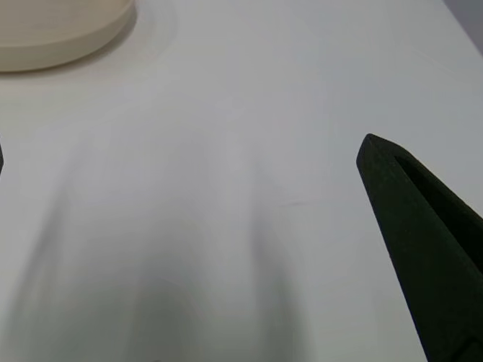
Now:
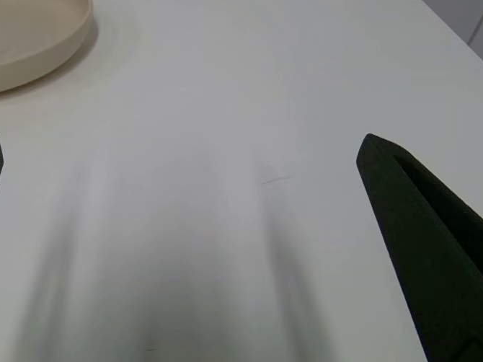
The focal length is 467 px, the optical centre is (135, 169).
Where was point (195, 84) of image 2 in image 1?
[222, 90]
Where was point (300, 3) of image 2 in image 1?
[342, 18]
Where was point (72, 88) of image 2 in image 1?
[100, 75]
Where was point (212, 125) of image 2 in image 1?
[233, 136]
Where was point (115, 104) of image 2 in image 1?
[140, 99]
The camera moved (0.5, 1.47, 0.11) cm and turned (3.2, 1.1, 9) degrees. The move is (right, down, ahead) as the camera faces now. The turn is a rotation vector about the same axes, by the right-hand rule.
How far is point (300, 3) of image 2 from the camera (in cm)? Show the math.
Match in image 1: (342, 18)
Lens distortion: small
Corrected for the turn = (342, 18) rotated by (-3.2, -1.1, -9) degrees = (304, 18)
Disparity in y = 18 - 3 = 15 px
Pixels from centre = 18 - 169 = -151 px
Depth = (focal length * move down - pixels from centre * move ahead) / disparity = (467 * 1.47 - (-151) * 0.11) / 15 = (686.49 - (-16.61)) / 15 = 703.1 / 15 = 46.9 cm
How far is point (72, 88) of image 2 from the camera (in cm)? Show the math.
Match in image 1: (100, 75)
Lens distortion: small
Corrected for the turn = (100, 75) rotated by (-3.2, -1.1, -9) degrees = (79, 109)
Disparity in y = 109 - 88 = 21 px
Pixels from centre = 109 - 169 = -60 px
Depth = (focal length * move down - pixels from centre * move ahead) / disparity = (467 * 1.47 - (-60) * 0.11) / 21 = (686.49 - (-6.6)) / 21 = 693.09 / 21 = 33.0 cm
